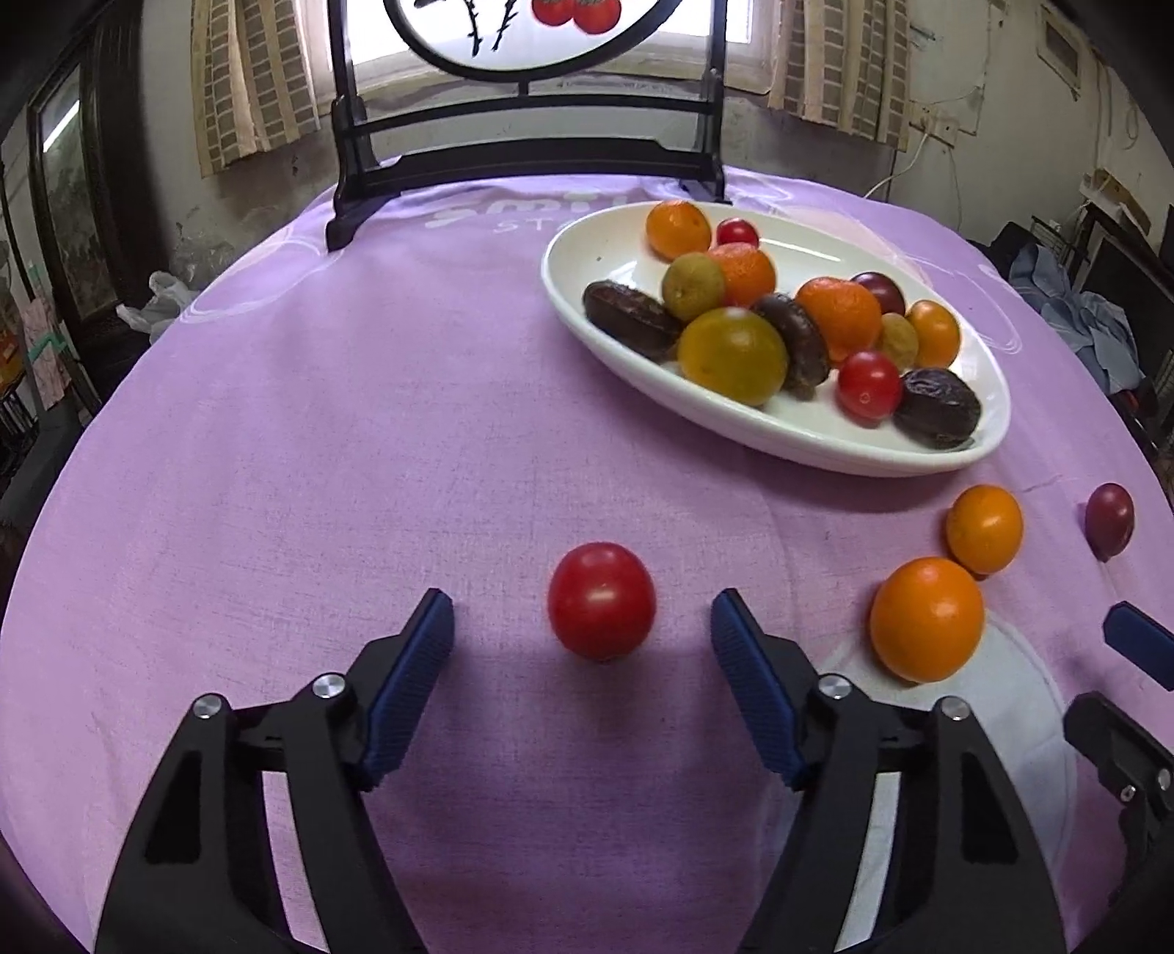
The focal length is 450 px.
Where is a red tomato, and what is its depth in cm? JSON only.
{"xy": [601, 601], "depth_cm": 10.5}
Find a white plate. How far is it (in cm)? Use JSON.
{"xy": [596, 246], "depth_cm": 24.0}
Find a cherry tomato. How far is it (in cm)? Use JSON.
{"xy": [870, 379], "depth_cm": 14.9}
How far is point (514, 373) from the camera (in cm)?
19.0
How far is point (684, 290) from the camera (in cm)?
15.4
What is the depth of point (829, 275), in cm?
25.5
